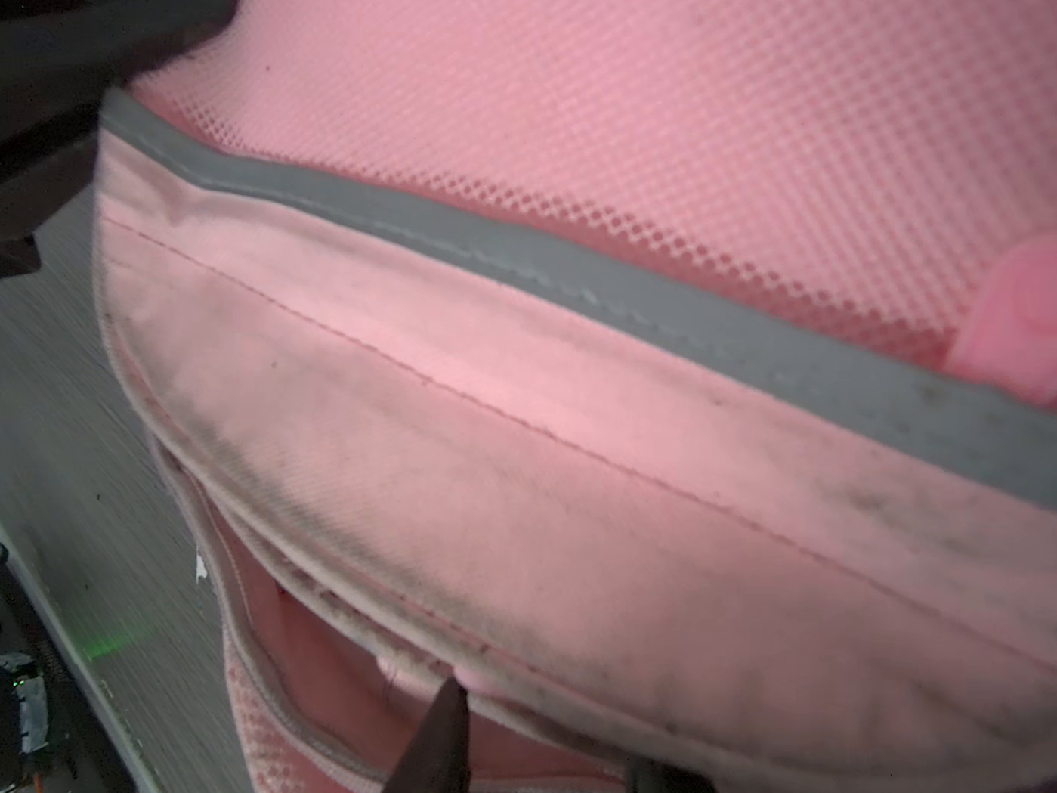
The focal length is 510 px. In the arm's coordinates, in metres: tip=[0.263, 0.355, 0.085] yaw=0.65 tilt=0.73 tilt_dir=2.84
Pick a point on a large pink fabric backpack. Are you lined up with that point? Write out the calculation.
Large pink fabric backpack: pixel (709, 329)
Spot straight below the gripper: (546, 700)
Offset right in the image ~ 0.034 m
Offset up in the image ~ 0.057 m
Image right, in the arm's axes = (cos(yaw), sin(yaw)) = (cos(0.65), sin(0.65)) = (0.796, 0.605)
Image up, in the arm's axes = (-sin(yaw), cos(yaw)) = (-0.605, 0.796)
Move = offset right * image right + offset up * image up = 0.034 * (0.796, 0.605) + 0.057 * (-0.605, 0.796) = (-0.007, 0.066) m
Goal = tip + move = (0.263, 0.355) + (-0.007, 0.066) = (0.256, 0.421) m
Length of the move = sqrt((-0.007)**2 + 0.066**2) = 0.066 m
Lined up (within 0.02 m)? 0.066 >= 0.02, so no
